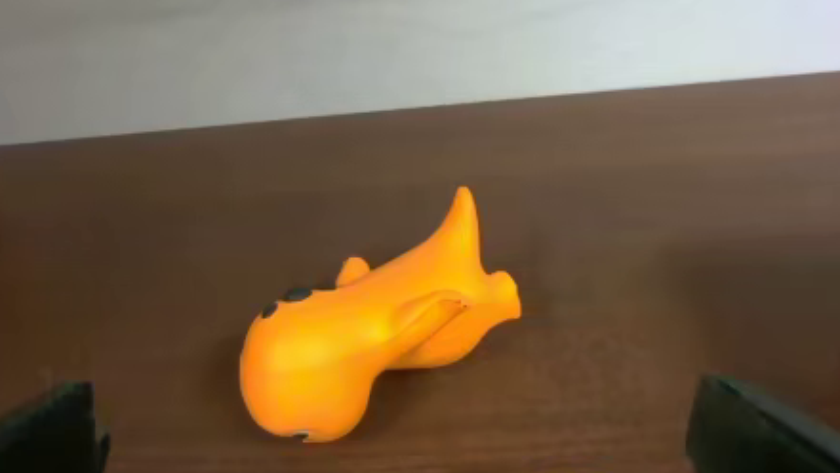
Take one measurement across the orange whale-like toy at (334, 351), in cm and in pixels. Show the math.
Actual span ~ 12.8 cm
Opposite edges: (247, 405), (480, 263)
Span in pixels = sqrt((480 - 247)**2 + (405 - 263)**2) = 273 px
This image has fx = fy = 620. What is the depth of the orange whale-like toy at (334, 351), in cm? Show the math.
Depth = focal length * actual span / span in pixels = 620 * 12.8 / 273 = 29.1 cm
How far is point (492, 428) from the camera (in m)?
0.290
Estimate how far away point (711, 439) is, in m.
0.090
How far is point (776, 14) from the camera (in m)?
0.558
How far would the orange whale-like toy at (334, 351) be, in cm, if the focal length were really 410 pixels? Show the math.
Depth = focal length * actual span / span in pixels = 410 * 12.8 / 273 = 19.2 cm
